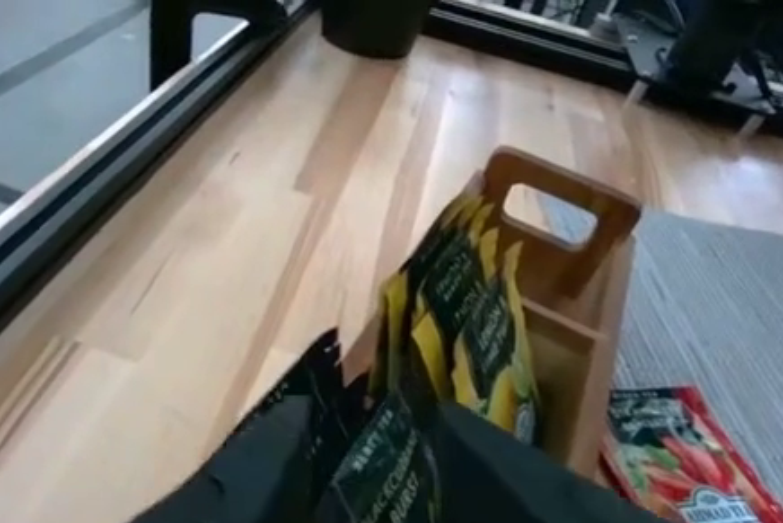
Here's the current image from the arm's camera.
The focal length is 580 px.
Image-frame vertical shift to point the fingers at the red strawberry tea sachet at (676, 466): Down
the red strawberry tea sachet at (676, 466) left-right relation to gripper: Right
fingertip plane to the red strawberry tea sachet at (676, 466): 10.2 cm
